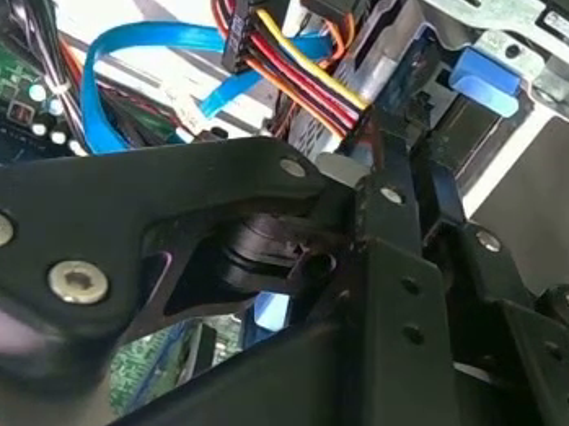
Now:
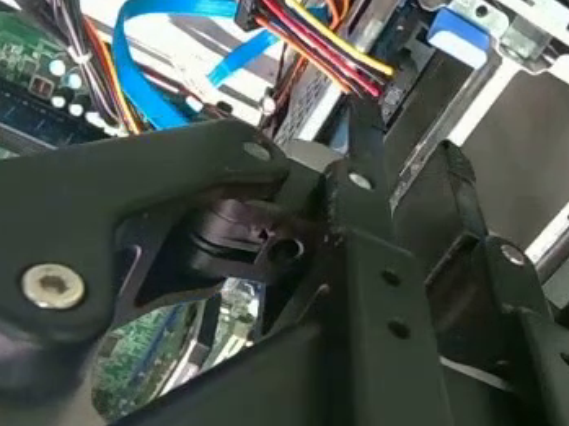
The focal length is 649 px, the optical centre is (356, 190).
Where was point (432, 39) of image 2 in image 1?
[455, 84]
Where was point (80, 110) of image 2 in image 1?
[63, 138]
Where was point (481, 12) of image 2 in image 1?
[512, 52]
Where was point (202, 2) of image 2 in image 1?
[190, 32]
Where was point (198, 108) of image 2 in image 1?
[189, 140]
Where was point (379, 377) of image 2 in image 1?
on the gripper
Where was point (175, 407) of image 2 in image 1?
on the gripper
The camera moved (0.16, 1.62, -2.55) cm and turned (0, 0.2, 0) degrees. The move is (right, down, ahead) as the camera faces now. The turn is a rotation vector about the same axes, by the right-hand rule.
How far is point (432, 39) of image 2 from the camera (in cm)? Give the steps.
In image 1: (455, 84)
Lens distortion: small
With the camera's turn undone = (455, 84) rotated by (0, -0.2, 0) degrees = (453, 84)
Shift in y = 84 − 39 = 45 px
Pixels from centre = 84 − 190 = -106 px
Depth = (focal length × move down − pixels from centre × move ahead) ÷ shift = (649 × 1.62 − (-106) × (-2.55)) ÷ 45 = (1051.38 − 270.3) ÷ 45 = 781.08 ÷ 45 = 17.4 cm
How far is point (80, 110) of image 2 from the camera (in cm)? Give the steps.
In image 1: (63, 138)
Lens distortion: small
With the camera's turn undone = (63, 138) rotated by (0, -0.2, 0) degrees = (60, 138)
Shift in y = 138 − 110 = 28 px
Pixels from centre = 138 − 190 = -52 px
Depth = (focal length × move down − pixels from centre × move ahead) ÷ shift = (649 × 1.62 − (-52) × (-2.55)) ÷ 28 = (1051.38 − 132.6) ÷ 28 = 918.78 ÷ 28 = 32.8 cm
